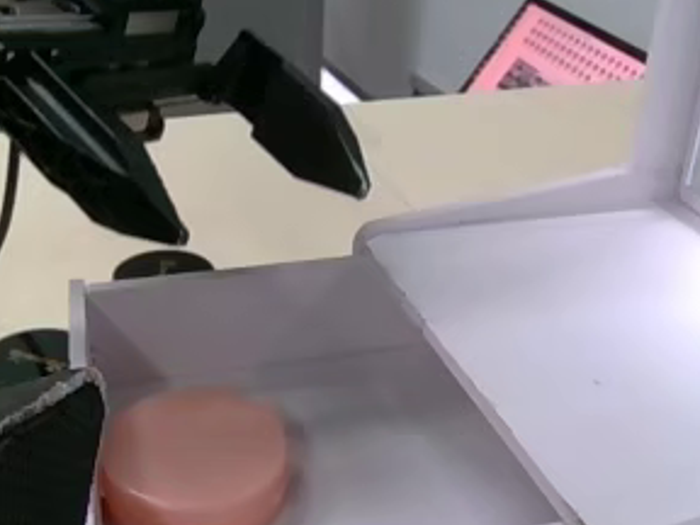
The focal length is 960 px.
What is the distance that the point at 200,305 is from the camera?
0.311 metres

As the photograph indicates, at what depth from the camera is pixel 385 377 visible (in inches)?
12.98

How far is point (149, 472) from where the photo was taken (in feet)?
0.856

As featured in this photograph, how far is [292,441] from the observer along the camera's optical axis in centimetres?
30.1

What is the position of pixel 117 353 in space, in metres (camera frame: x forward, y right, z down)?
(0.307, -0.074, 0.029)

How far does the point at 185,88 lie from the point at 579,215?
0.147m

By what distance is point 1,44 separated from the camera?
0.890 feet

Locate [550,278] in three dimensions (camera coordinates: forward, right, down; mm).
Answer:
(307, 65, 5)

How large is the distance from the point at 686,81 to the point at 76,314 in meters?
0.225

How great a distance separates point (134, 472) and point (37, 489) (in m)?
0.190

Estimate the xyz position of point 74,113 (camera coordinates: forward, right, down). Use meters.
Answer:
(0.270, -0.077, -0.042)

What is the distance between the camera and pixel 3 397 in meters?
0.081

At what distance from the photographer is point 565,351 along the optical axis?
0.268 m

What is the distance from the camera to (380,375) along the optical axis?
331 mm

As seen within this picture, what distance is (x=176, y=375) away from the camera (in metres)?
0.317

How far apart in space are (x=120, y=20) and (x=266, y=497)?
14.7 cm
